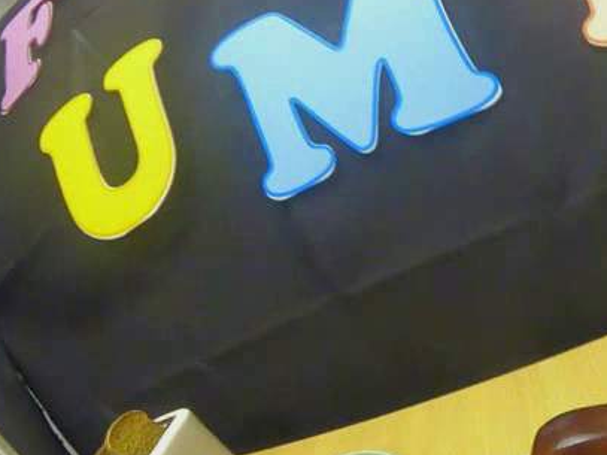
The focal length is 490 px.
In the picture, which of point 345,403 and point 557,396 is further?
point 345,403

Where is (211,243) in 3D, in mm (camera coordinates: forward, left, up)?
(739, 147, -23)

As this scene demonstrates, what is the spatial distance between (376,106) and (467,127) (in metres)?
0.123

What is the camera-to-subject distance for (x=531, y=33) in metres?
0.510

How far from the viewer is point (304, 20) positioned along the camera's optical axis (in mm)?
626

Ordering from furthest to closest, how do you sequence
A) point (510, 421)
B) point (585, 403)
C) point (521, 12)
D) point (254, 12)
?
point (254, 12) → point (521, 12) → point (510, 421) → point (585, 403)

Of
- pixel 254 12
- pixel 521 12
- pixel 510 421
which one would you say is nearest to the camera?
pixel 510 421

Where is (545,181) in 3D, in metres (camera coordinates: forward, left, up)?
(0.533, -0.291, 0.070)

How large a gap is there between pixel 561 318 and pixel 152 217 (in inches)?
25.89

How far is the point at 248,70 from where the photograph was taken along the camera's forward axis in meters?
0.669

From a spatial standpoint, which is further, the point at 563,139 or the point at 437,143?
the point at 437,143

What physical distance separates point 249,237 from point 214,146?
6.33 inches

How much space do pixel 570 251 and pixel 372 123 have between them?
0.322m

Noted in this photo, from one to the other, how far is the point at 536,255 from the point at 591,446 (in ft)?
1.771

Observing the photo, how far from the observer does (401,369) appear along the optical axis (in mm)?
661

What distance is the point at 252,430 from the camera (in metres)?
0.798

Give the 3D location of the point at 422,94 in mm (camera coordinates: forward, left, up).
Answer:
(578, -136, 190)

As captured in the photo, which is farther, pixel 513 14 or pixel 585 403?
pixel 513 14

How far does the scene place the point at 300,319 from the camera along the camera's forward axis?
27.78 inches

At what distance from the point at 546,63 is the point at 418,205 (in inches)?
10.27

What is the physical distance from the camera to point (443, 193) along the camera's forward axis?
588 millimetres

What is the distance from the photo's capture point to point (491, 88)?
54.3cm

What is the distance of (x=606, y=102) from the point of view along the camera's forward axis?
48.5 cm
